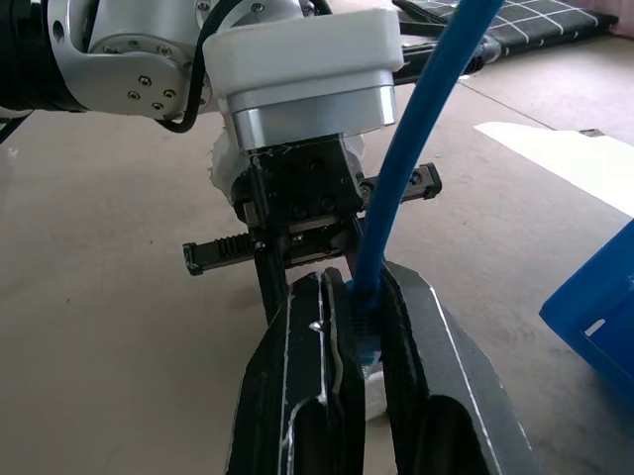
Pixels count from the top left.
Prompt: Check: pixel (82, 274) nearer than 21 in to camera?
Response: yes

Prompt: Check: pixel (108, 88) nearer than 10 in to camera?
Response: yes

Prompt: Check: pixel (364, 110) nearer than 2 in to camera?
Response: no

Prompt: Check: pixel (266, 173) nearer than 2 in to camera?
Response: no

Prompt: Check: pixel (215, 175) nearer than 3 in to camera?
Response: no

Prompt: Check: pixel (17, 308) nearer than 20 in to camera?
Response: yes

